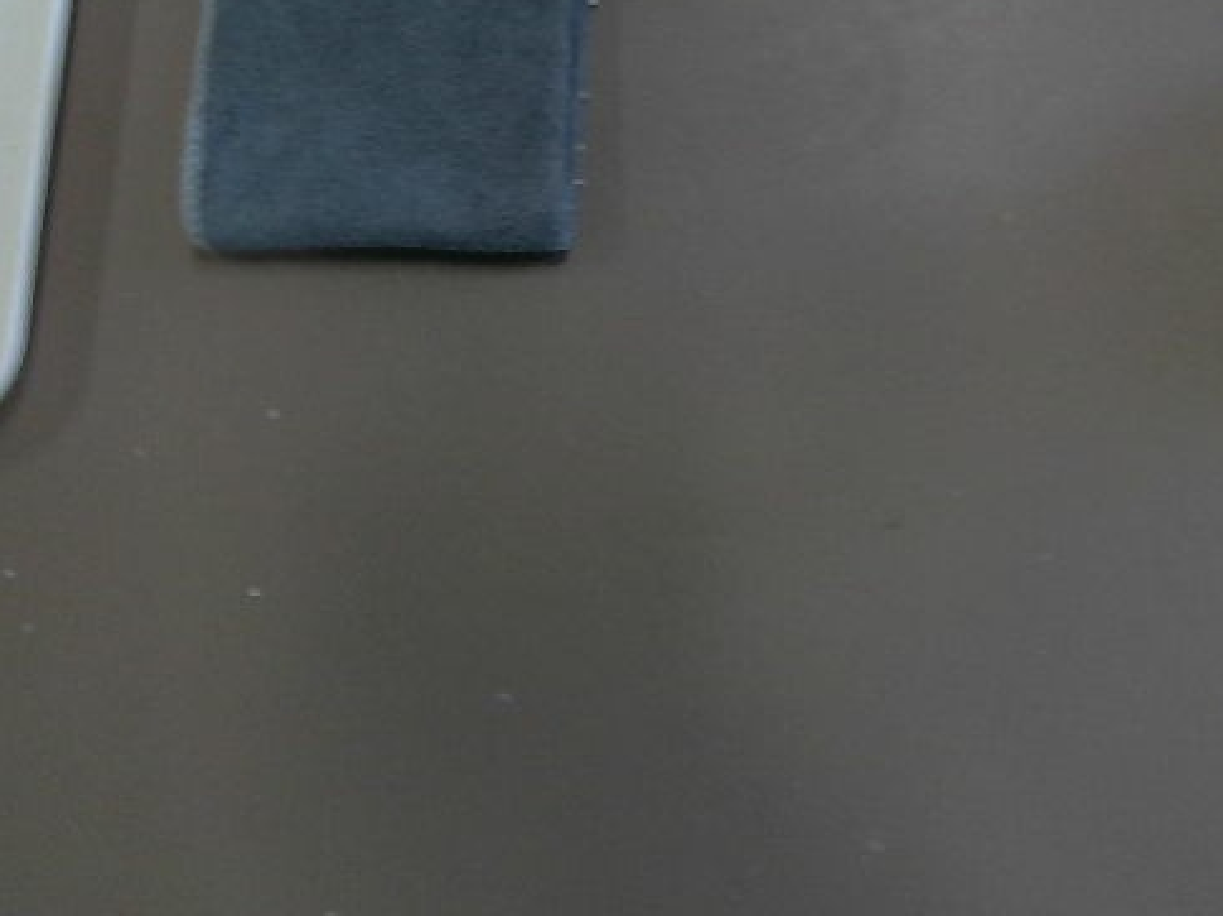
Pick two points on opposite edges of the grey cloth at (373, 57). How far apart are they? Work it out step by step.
True size ≈ 12.5 cm
Edge pixels: (199, 56), (580, 59)
Apparent size = √((580 - 199)² + (59 - 56)²) = 381 px
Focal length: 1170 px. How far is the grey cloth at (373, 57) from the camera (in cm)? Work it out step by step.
Distance from the camera = focal length × true size / apparent size = 1170 × 12.5 / 381 = 38.4 cm
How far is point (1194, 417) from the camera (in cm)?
35.8
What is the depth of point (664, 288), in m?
0.37
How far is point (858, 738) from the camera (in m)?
0.35
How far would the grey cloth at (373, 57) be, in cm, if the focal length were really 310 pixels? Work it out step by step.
Distance from the camera = focal length × true size / apparent size = 310 × 12.5 / 381 = 10.2 cm
